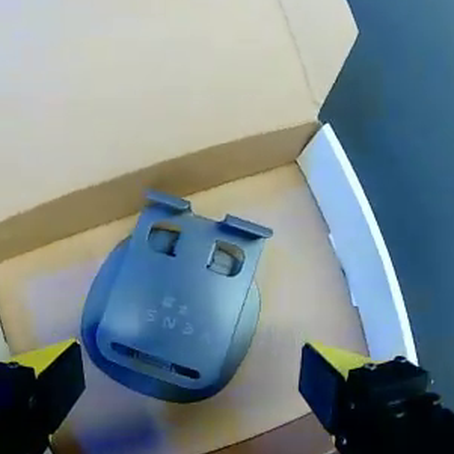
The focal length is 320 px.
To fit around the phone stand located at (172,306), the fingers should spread 8 cm.
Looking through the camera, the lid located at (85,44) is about 10 cm away.
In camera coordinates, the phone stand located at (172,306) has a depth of 13 cm.
